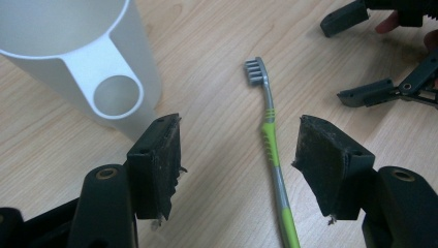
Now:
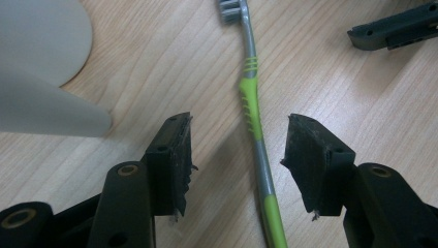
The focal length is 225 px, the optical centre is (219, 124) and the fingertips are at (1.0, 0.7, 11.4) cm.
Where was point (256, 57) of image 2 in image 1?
[274, 109]
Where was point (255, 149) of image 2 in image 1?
[274, 173]
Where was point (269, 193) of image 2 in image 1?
[285, 206]
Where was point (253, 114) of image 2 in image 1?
[273, 147]
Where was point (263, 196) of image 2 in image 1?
[281, 209]
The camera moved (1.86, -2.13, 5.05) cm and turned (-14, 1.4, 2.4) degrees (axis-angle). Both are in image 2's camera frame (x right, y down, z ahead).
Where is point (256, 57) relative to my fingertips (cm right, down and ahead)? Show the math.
In image 1: (274, 109)
Lens distortion: small
Without the rotation = (274, 109) rotated by (14, -1.4, -2.4) degrees = (269, 50)
Shift in x = 269 - 256 = 13 px
Pixels from centre = 269 - 219 = 50 px
Depth = (focal length × move right - pixels from centre × move ahead) / shift = (225 × 1.86 - 50 × 5.05) / 13 = (418.5 - 252.5) / 13 = 166 / 13 = 12.8 cm
Right of the camera = (x - centre x) × depth / focal length = (256 - 219) × 12.8 / 225 = 2.1 cm
Down from the camera = (y - centre y) × depth / focal length = (57 - 124) × 12.8 / 225 = -3.8 cm
Offset = (right, down, depth) - fingertips = (2.1, -3.8, 12.8) - (1.0, 0.7, 11.4) = (1.1, -4.5, 1.4) cm
Is that point where the fingertips would close? no
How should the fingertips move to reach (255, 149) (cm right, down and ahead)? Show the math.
In image 1: (274, 173)
Lens distortion: small
Without the rotation = (274, 173) rotated by (14, -1.4, -2.4) degrees = (268, 115)
Shift in y = 115 - 149 = -34 px
Pixels from centre = 115 - 124 = -9 px
Depth = (focal length × move down - pixels from centre × move ahead) / shift = (225 × (-2.13) - (-9) × 5.05) / (-34) = (-479.25 - (-45.45)) / (-34) = -433.8 / (-34) = 12.8 cm
Right of the camera = (x - centre x) × depth / focal length = (255 - 219) × 12.8 / 225 = 2.0 cm
Down from the camera = (y - centre y) × depth / focal length = (149 - 124) × 12.8 / 225 = 1.4 cm
Offset = (right, down, depth) - fingertips = (2.0, 1.4, 12.8) - (1.0, 0.7, 11.4) = (1.0, 0.7, 1.4) cm
Is that point where the fingertips would close? maybe
